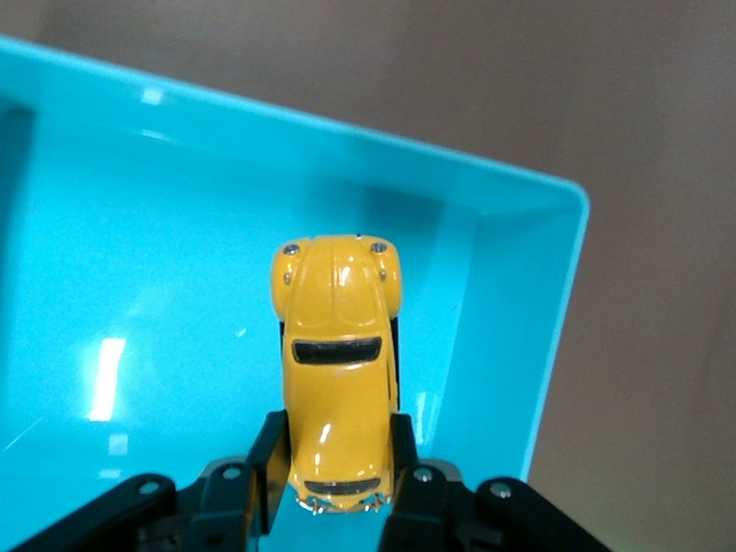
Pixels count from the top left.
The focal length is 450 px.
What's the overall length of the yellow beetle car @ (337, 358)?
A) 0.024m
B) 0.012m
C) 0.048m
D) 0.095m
D
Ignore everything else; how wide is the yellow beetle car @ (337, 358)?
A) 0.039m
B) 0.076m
A
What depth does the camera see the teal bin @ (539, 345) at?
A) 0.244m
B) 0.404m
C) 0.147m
A
